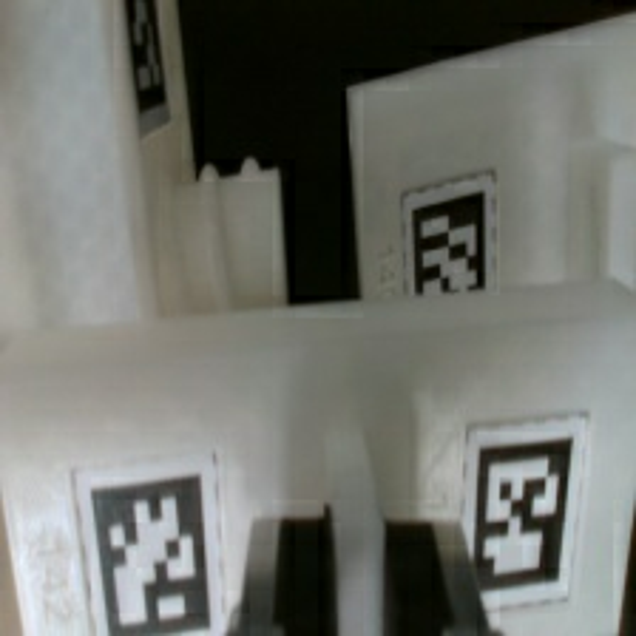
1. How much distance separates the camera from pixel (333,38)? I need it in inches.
~5.0 in
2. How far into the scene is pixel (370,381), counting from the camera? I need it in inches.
~3.0 in
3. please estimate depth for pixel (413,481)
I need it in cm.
~8.0 cm
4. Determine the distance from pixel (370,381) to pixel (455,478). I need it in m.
~0.019 m
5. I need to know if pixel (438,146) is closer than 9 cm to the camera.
no
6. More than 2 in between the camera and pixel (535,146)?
yes
